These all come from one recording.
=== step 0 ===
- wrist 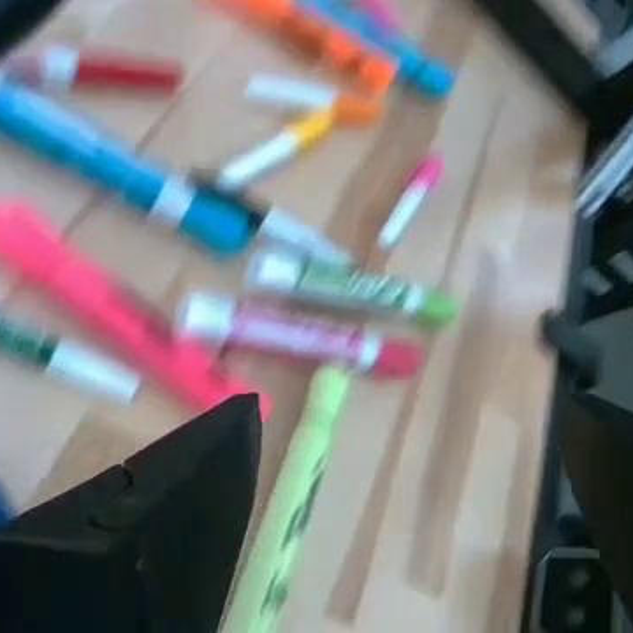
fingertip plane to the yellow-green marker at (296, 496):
3.4 inches.
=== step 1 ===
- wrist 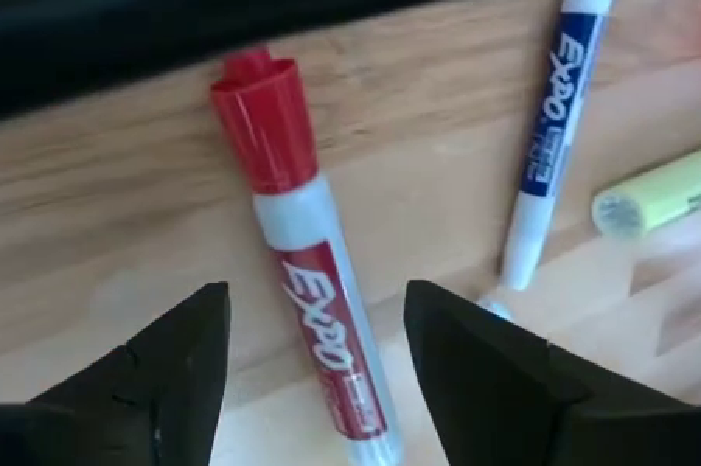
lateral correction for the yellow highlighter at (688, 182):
Right.
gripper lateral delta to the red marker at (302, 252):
0.2 inches to the left.
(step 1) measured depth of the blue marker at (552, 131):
5.4 inches.
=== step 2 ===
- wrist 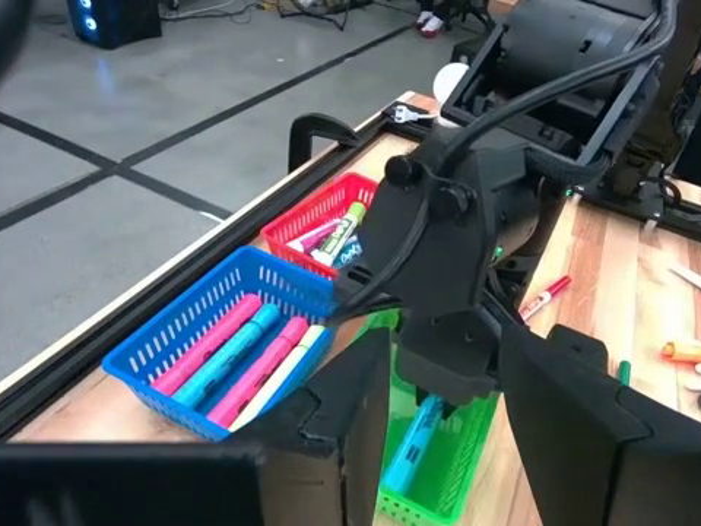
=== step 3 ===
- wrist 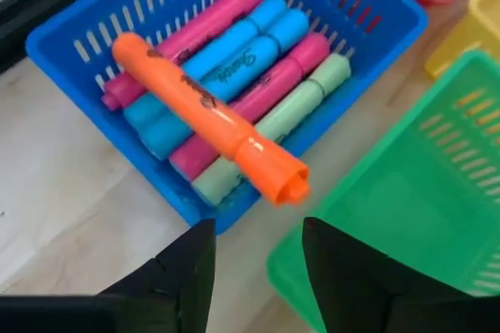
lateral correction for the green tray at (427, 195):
4.3 inches to the right.
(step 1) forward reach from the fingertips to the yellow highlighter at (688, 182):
2.2 inches.
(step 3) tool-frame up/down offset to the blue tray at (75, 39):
2.6 inches up.
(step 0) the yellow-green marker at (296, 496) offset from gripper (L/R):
1.4 inches to the left.
